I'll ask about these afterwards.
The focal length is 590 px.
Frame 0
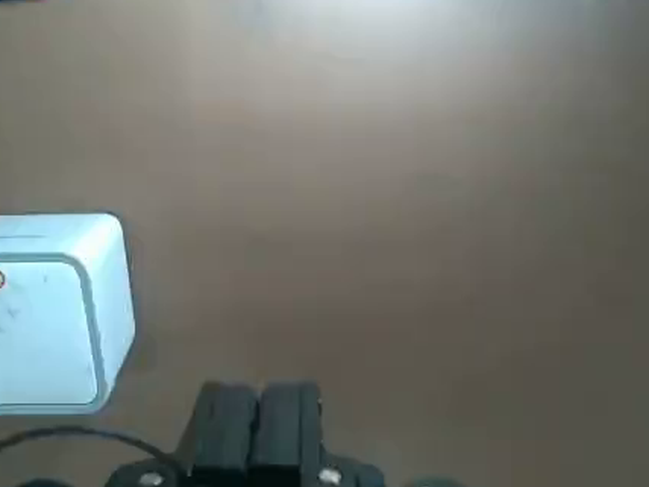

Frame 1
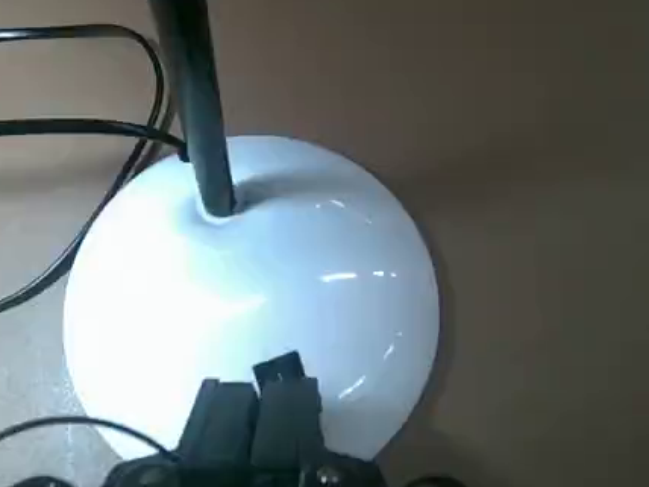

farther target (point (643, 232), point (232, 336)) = Point (643, 232)
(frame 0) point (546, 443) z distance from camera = 67.3 cm
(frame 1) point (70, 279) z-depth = 21.8 cm
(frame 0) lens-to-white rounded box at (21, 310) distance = 45.7 cm
